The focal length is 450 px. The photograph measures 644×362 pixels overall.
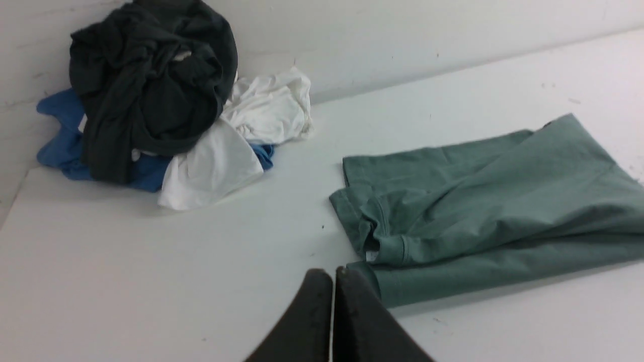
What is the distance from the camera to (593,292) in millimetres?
431

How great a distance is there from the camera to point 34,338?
0.467 meters

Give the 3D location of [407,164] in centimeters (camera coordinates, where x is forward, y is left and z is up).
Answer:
(62.5, -11.4, 3.0)

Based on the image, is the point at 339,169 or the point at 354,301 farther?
the point at 339,169

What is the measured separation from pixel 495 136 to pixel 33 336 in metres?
0.628

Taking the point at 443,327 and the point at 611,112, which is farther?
the point at 611,112

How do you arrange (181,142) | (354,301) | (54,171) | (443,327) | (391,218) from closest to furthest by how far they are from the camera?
(354,301)
(443,327)
(391,218)
(181,142)
(54,171)

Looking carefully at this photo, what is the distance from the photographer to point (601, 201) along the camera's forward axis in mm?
447

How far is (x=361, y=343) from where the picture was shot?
0.263ft

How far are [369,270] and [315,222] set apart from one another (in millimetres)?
130

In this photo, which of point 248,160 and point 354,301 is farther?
point 248,160

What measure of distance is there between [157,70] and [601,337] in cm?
59.5

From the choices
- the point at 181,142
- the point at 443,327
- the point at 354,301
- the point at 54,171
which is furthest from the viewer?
the point at 54,171

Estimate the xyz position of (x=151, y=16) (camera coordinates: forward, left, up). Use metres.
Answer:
(0.648, 0.245, 0.241)

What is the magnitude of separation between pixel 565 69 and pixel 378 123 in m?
0.381

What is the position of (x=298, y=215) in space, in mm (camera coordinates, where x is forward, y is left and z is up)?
(571, 32, -36)

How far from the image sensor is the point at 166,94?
611 millimetres

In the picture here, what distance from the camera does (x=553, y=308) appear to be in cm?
42.2

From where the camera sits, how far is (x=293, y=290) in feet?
1.560

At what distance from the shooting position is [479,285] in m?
0.436

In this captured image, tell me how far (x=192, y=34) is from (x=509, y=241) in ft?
1.687

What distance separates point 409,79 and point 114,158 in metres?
0.534

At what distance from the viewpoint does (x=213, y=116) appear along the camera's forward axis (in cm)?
61.0
